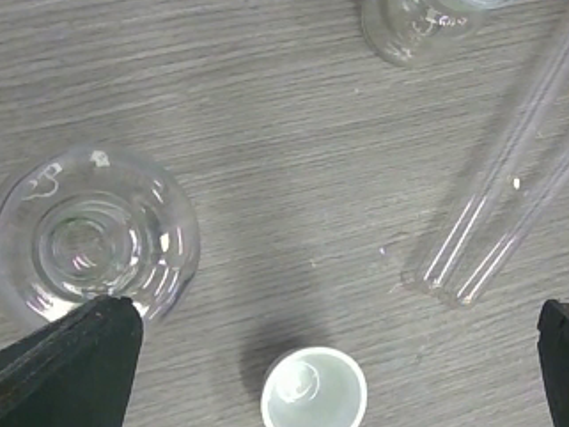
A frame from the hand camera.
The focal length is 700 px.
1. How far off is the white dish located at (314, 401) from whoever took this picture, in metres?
0.303 metres
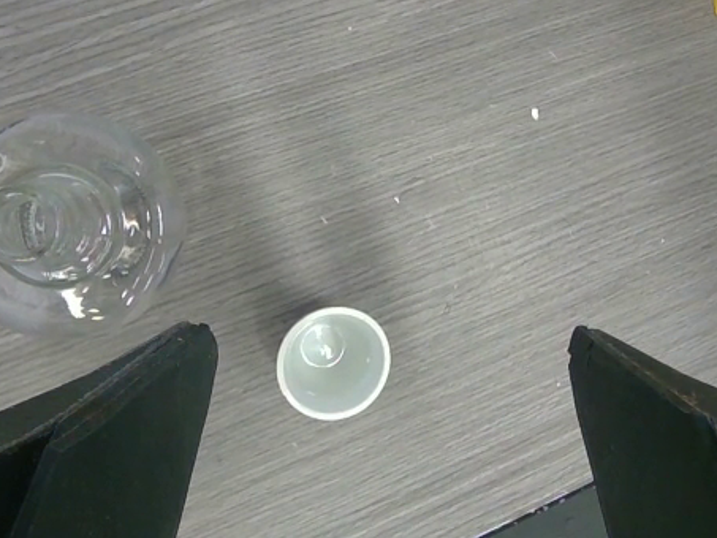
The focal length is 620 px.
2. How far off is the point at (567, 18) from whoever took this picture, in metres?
0.294 metres
